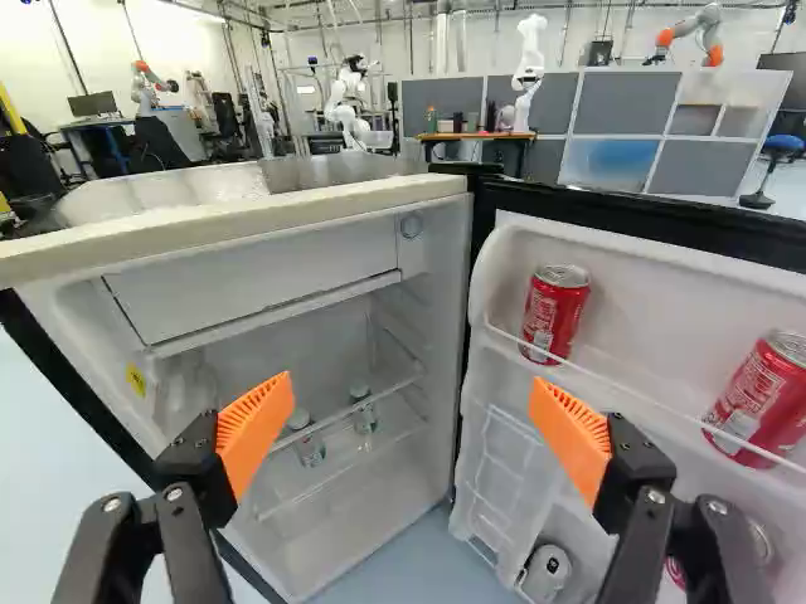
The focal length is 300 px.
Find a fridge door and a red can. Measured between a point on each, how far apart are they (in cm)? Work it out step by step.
Fridge door: pixel (642, 296), depth ≈ 28.6 cm
Red can: pixel (556, 312), depth ≈ 29.8 cm
Offset in the image plane ≈ 8.0 cm
Depth offset = 29.8 - 28.6 = 1.2 cm
Distance = sqrt(offset in the image plane^2 + depth offset^2) = sqrt(8.0^2 + 1.2^2) = 8.1 cm
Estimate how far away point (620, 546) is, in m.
0.09
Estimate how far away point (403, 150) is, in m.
3.27
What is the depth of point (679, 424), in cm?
26.5
